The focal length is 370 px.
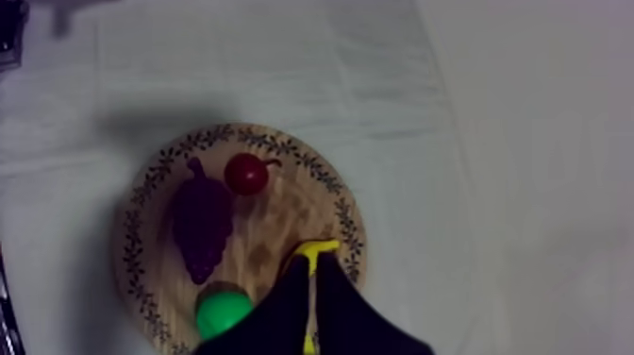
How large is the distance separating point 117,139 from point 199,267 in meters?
0.174

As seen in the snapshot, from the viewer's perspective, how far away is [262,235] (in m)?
0.425

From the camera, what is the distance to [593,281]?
1.446 ft

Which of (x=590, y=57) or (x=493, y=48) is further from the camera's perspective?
(x=493, y=48)

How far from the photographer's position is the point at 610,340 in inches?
16.16

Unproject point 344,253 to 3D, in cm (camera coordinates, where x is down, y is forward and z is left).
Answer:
(9.6, 46.5, -2.3)

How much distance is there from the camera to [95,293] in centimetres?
32.9

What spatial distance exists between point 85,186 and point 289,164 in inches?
9.79

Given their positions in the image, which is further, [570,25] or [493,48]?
[493,48]

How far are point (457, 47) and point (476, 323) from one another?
47.1 cm

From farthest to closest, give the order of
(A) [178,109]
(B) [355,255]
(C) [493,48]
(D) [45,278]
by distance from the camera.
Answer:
(C) [493,48] → (B) [355,255] → (A) [178,109] → (D) [45,278]

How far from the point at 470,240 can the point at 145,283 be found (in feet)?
1.526

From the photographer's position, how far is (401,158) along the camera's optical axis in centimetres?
52.4

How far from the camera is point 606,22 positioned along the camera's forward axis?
15.44 inches

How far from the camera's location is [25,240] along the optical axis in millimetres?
301

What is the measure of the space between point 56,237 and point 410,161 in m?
0.478

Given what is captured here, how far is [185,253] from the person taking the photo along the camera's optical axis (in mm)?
364

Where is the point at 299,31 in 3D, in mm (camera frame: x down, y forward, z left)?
(-208, 489, 39)

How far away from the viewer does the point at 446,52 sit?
1.946 feet

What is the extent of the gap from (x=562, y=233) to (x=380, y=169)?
30.9 centimetres

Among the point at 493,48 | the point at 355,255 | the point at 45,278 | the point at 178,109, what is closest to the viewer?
the point at 45,278

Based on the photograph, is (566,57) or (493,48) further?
(493,48)

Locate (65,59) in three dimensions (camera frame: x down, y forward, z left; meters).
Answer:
(-0.147, 0.348, 0.319)
